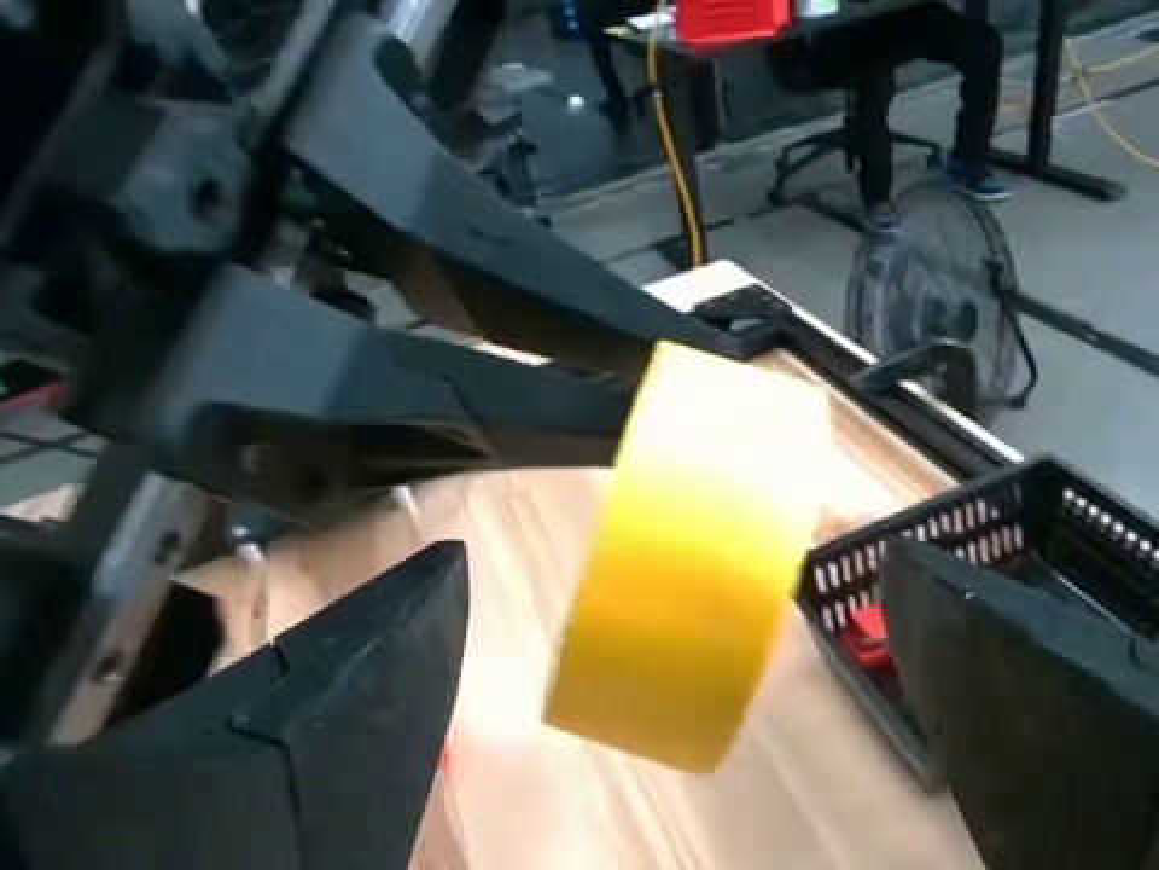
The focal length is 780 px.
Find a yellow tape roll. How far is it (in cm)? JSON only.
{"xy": [703, 540], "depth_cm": 9.3}
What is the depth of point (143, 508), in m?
0.127
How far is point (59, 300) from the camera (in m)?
0.120
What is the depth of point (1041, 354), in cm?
200.7
